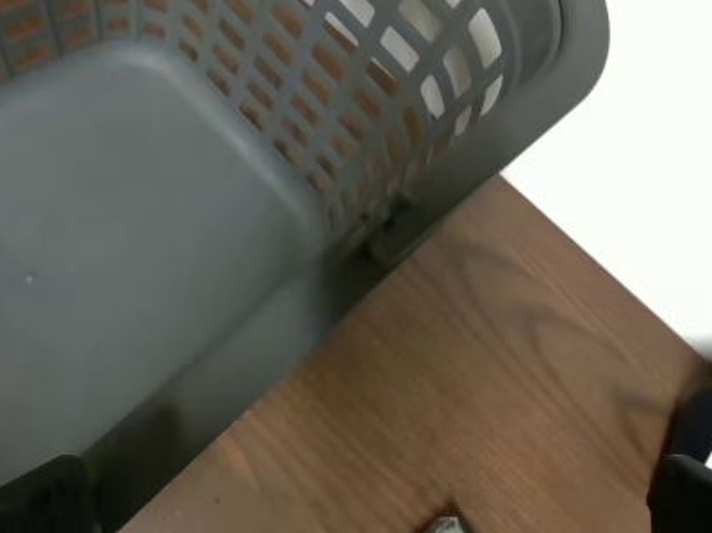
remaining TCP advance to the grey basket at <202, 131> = 35.1 cm
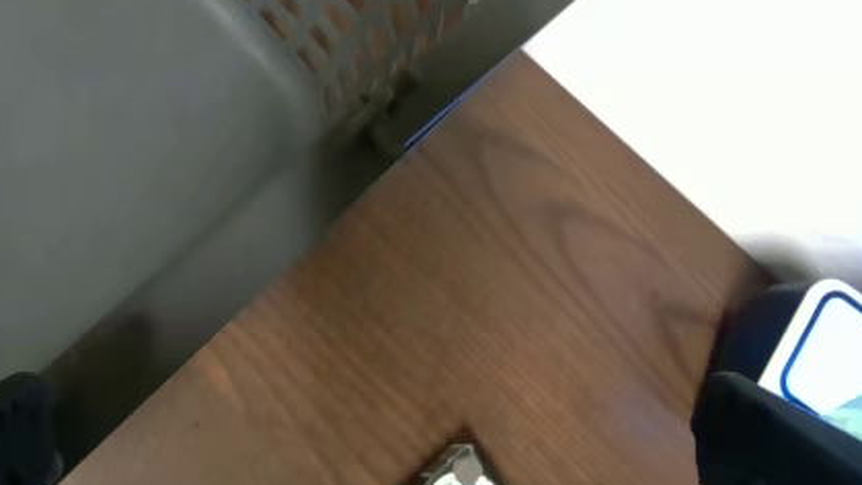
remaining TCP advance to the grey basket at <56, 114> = 27.4 cm
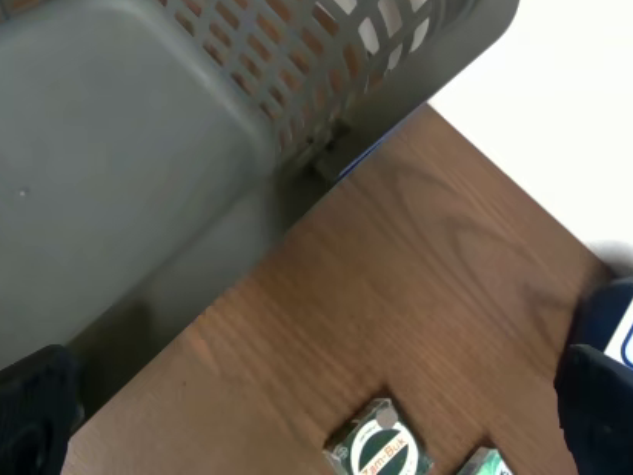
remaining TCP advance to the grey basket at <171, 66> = 35.0 cm
